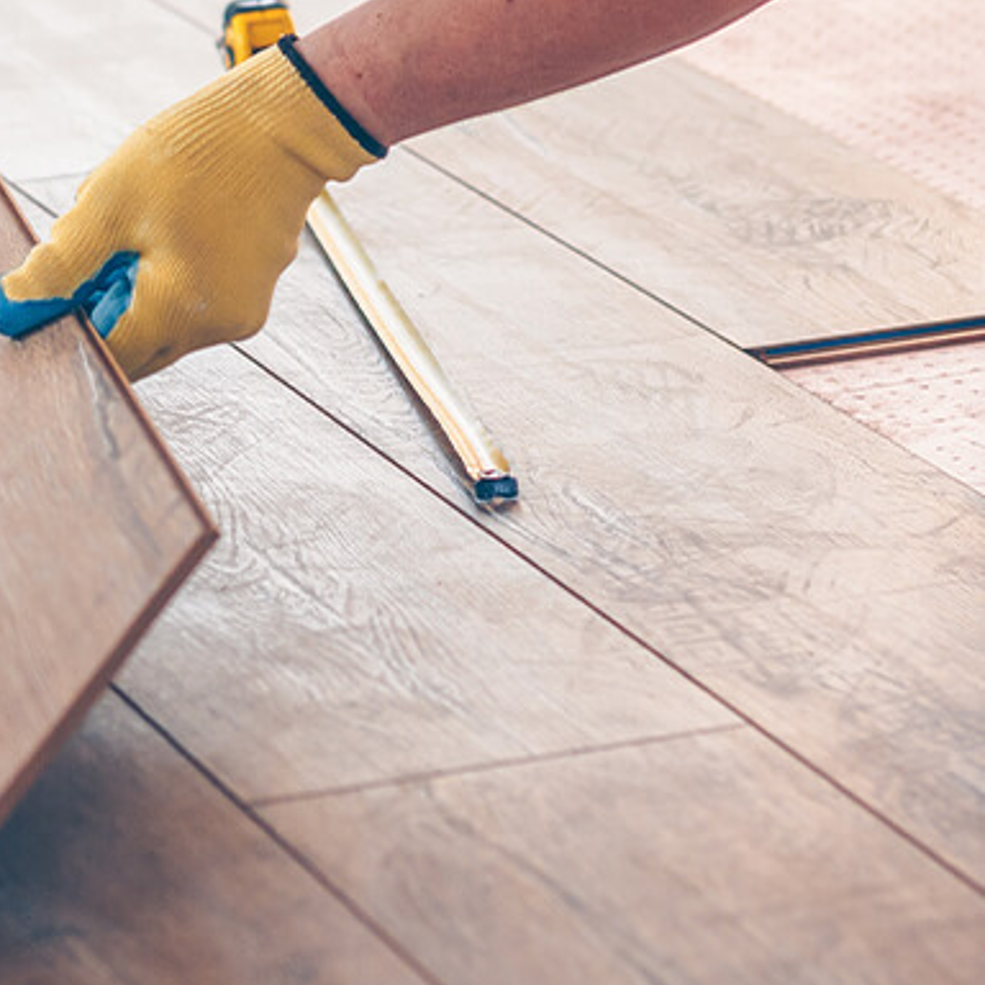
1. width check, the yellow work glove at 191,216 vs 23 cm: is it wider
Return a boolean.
false
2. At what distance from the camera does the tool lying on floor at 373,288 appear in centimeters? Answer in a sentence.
It's 158 cm away.
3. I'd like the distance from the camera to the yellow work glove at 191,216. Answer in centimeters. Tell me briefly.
Approximately 130 cm.
